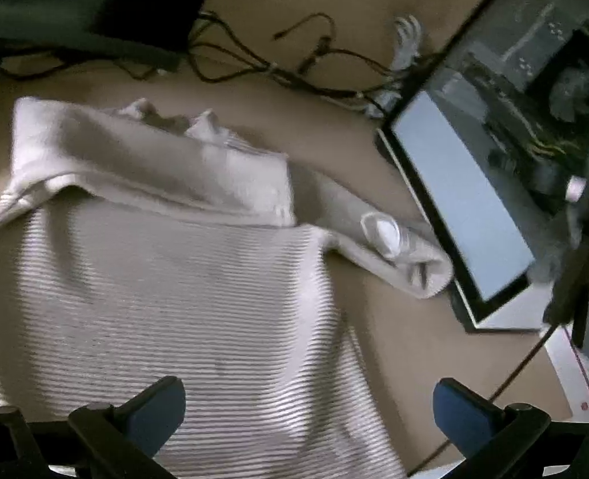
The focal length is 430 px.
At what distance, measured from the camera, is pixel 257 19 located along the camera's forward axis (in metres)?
0.53

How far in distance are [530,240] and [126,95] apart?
1.516 ft

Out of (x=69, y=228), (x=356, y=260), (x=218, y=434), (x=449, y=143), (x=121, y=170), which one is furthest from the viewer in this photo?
(x=449, y=143)

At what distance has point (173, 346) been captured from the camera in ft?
0.91

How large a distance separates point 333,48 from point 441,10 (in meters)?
0.18

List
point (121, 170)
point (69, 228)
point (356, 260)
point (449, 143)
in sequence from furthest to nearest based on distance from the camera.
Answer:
point (449, 143), point (356, 260), point (121, 170), point (69, 228)

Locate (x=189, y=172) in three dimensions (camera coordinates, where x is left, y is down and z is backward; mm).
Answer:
(98, -64, -392)

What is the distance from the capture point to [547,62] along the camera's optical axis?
1.346 ft

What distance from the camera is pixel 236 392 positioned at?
27.9 centimetres

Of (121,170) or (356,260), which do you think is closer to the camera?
(121,170)

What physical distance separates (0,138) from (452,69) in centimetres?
55.1

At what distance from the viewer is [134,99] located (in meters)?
0.43

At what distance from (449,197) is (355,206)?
13.8cm

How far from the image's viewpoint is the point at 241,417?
0.878ft

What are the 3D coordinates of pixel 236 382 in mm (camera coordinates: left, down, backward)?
(41, 98, -284)

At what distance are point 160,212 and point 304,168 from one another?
0.18m

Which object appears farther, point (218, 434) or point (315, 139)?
point (315, 139)

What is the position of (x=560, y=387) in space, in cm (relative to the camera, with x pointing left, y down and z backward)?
(-38.7, 20.7, -51.0)

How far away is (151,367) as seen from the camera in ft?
0.85

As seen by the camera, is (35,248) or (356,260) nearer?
(35,248)

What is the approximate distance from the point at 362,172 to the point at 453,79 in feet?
0.61

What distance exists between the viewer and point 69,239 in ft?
0.94

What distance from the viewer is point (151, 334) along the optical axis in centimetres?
27.6
